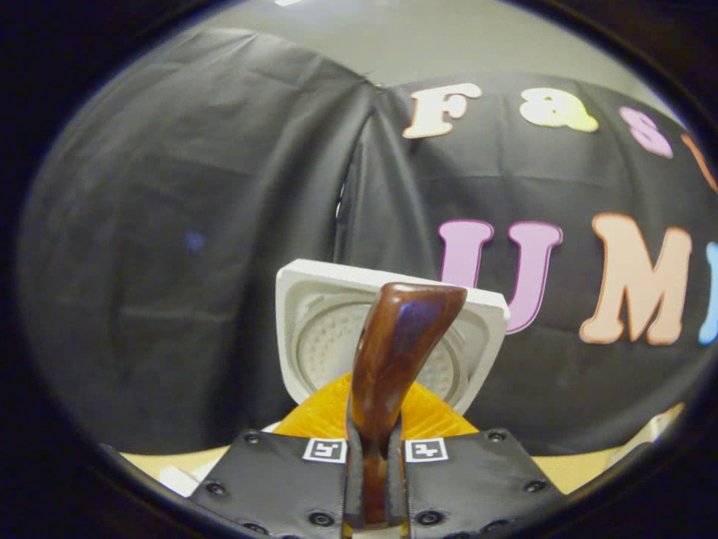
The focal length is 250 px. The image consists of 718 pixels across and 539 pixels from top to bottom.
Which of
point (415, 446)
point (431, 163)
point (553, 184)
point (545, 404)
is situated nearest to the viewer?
point (415, 446)

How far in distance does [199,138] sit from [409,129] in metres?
0.668

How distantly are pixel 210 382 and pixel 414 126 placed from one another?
113.4 centimetres

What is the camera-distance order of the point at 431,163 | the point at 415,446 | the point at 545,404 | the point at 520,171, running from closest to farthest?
the point at 415,446 < the point at 545,404 < the point at 520,171 < the point at 431,163

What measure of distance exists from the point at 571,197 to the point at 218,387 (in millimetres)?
1097

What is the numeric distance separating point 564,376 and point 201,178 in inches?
39.69

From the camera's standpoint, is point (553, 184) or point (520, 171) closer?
point (553, 184)

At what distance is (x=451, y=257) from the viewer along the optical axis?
0.578 meters

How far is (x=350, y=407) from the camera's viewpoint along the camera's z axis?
9.0 cm

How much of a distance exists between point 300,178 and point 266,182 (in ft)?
0.318

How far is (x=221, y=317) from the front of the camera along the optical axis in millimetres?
564

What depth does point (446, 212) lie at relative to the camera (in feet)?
1.956

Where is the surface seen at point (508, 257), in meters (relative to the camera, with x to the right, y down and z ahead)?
(0.343, -0.033, 0.475)

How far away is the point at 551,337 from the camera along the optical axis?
1.228 feet

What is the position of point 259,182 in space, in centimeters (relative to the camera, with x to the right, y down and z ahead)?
(-27.7, -27.4, 58.5)

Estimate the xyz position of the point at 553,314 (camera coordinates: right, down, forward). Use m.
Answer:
(0.419, 0.108, 0.383)

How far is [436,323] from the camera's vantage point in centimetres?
6.9

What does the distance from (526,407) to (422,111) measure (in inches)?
42.40

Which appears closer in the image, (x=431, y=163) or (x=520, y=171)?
(x=520, y=171)

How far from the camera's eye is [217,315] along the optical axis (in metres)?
0.560

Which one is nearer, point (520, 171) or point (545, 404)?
point (545, 404)

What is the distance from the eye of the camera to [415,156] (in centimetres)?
67.5

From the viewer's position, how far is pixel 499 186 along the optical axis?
499 millimetres
